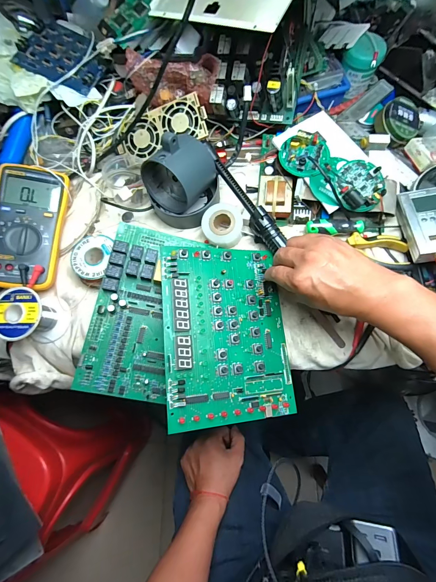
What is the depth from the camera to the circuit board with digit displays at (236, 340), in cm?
35.6
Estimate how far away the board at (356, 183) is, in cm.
40.1
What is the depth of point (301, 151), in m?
0.398
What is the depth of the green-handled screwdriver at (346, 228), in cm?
41.6
